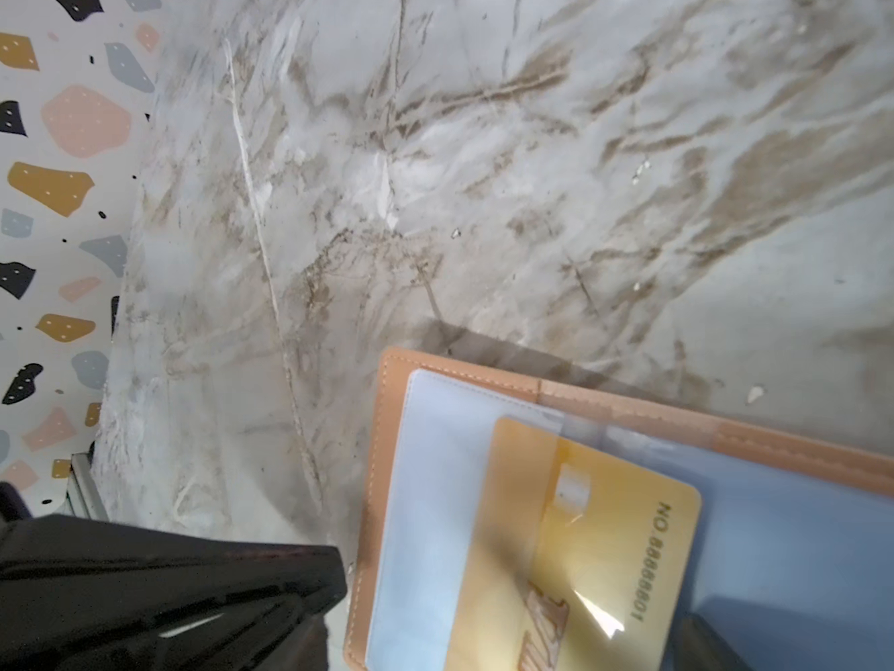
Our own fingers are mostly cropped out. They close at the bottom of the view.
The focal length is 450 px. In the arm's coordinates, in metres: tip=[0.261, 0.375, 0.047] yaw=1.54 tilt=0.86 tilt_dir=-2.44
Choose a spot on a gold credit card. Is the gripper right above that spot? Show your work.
Gold credit card: pixel (585, 526)
Where the gripper would land: (553, 617)
Error right in the picture ~ 0.009 m
Error up in the picture ~ 0.021 m
Picture right, in the arm's axes = (cos(yaw), sin(yaw)) = (cos(1.54), sin(1.54)) = (0.031, 1.000)
Picture up, in the arm's axes = (-sin(yaw), cos(yaw)) = (-1.000, 0.031)
Move = error right * picture right + error up * picture up = 0.009 * (0.031, 1.000) + 0.021 * (-1.000, 0.031) = (-0.021, 0.010) m
New position = tip + move = (0.261, 0.375) + (-0.021, 0.010) = (0.240, 0.385) m
Length of the move = sqrt((-0.021)**2 + 0.010**2) = 0.023 m
Lined up (within 0.02 m)? 0.023 >= 0.02, so no
